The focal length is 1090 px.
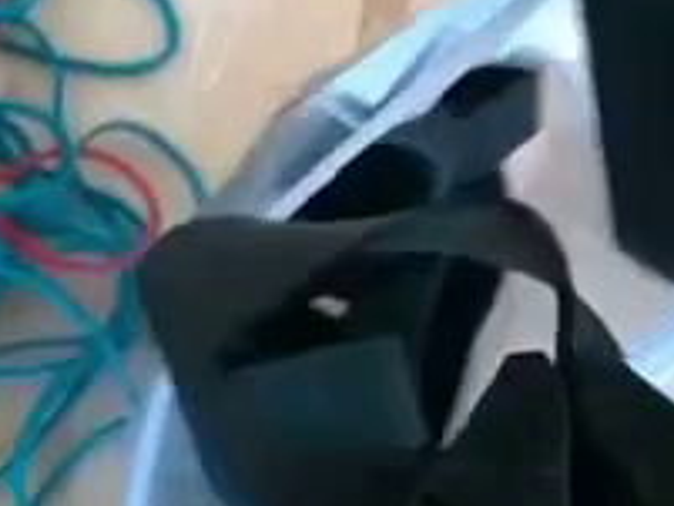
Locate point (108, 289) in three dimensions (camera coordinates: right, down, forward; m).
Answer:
(-0.050, 0.008, 0.252)

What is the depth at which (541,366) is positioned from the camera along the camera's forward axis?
0.099 metres

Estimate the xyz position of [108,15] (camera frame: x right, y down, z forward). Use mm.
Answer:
(-55, -59, 274)

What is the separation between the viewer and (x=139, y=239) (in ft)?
0.846

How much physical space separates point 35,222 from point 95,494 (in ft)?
0.196

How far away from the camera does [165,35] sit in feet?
0.919

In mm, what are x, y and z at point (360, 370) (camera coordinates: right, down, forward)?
(3, 14, 129)

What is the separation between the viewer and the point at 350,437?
128 millimetres

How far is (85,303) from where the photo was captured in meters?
0.248

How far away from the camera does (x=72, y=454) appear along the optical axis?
0.791ft

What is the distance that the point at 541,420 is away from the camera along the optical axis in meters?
0.086

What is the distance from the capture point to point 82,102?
0.864ft

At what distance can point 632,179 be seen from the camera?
121 mm
